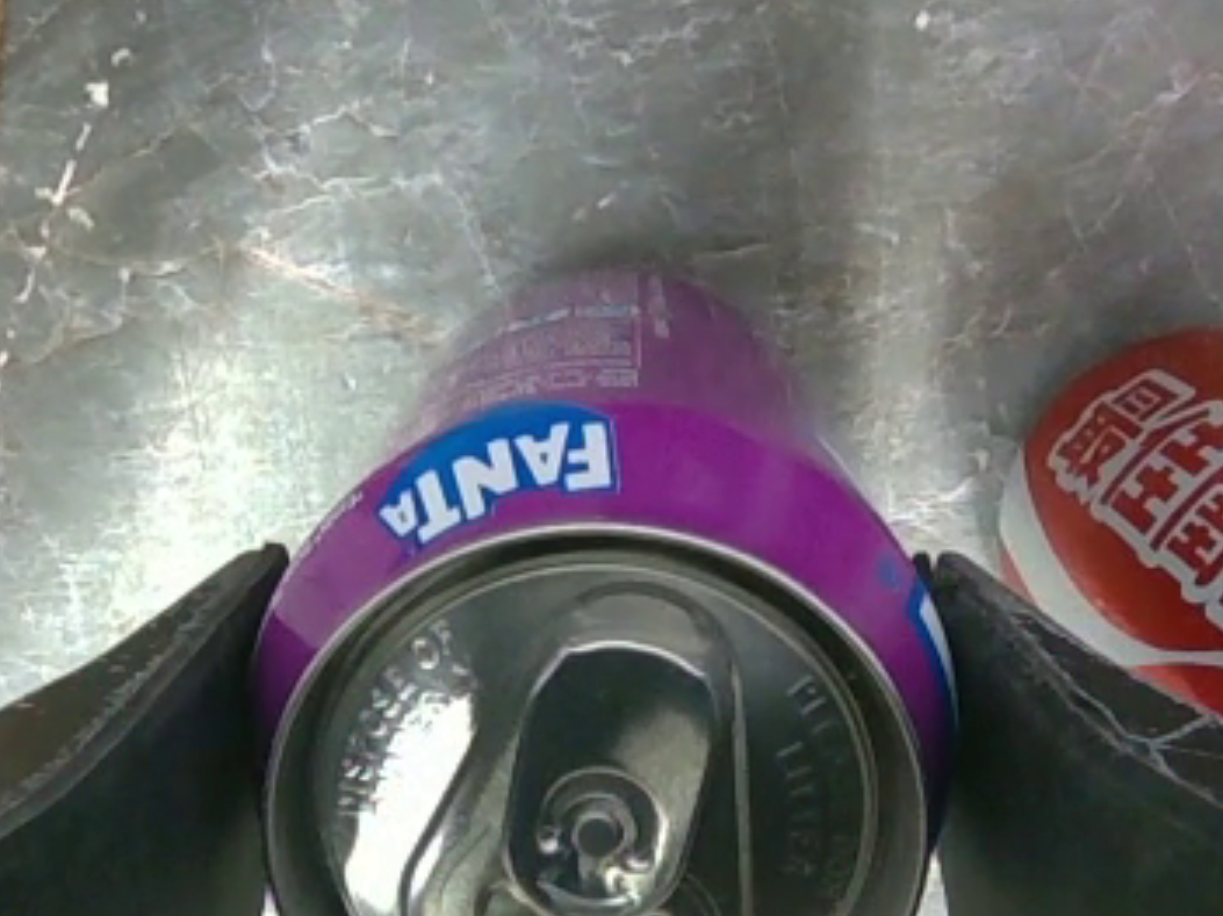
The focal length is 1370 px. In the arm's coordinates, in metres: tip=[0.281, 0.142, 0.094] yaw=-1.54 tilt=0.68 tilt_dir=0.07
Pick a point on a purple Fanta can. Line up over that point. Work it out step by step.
Purple Fanta can: at (604, 666)
Spot straight below the gripper: (623, 445)
Error right in the picture: about 0.001 m
Error up in the picture: about 0.010 m (measured parallel to the ground, though from here the point appears below the landing spot)
Picture right, in the arm's axes = (cos(yaw), sin(yaw)) = (cos(-1.54), sin(-1.54)) = (0.031, -1.000)
Picture up, in the arm's axes = (-sin(yaw), cos(yaw)) = (1.000, 0.031)
Move = error right * picture right + error up * picture up = 0.001 * (0.031, -1.000) + 0.010 * (1.000, 0.031) = (0.010, -0.001) m
Target = tip + move = (0.281, 0.142) + (0.010, -0.001) = (0.291, 0.141) m
Distance to move = sqrt(0.010^2 + (-0.001)^2) = 0.010 m
Lined up to begin with (within 0.02 m)? 0.010 < 0.02, so yes
